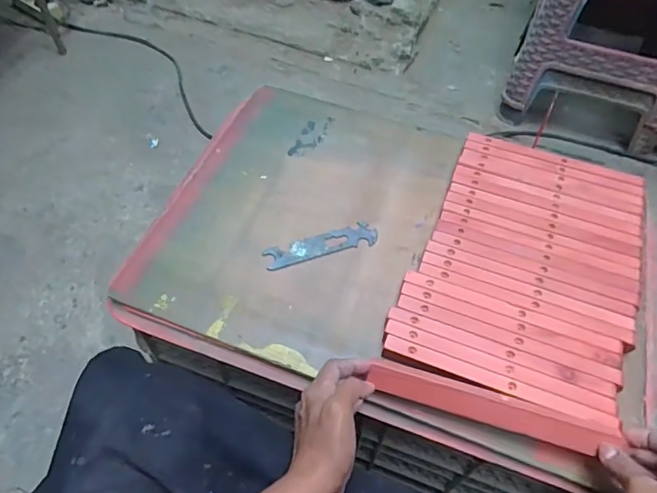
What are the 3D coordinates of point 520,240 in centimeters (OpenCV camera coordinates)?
(21.9, -0.7, 57.4)

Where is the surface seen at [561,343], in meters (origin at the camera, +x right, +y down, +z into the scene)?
(0.233, 0.097, 0.503)

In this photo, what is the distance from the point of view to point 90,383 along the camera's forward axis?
0.395 m

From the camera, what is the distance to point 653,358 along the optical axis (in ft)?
1.741

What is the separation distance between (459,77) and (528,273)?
893mm

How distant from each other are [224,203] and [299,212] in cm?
9.5

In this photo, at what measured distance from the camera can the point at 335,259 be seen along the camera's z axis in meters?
0.584

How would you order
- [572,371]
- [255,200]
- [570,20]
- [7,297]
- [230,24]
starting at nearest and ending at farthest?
[572,371], [255,200], [7,297], [570,20], [230,24]

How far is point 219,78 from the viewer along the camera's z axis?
129.3 cm

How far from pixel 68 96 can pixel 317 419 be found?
1135 millimetres

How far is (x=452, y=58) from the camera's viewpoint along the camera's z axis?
134.1 centimetres

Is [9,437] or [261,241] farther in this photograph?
[9,437]

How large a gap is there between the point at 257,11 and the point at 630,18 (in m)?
0.993

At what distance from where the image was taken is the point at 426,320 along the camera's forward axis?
51.5cm

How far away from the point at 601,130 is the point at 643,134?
0.137 m

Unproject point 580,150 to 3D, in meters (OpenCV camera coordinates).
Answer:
(0.569, -0.218, 1.138)

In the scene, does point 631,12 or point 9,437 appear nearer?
point 9,437

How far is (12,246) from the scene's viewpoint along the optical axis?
96.6cm

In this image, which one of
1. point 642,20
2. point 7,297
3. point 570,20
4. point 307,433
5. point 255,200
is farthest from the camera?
point 642,20

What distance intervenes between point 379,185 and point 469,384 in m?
0.288

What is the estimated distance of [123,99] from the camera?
1.189 meters

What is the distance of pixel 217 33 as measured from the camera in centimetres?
144.7

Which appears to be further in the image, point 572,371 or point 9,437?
point 9,437
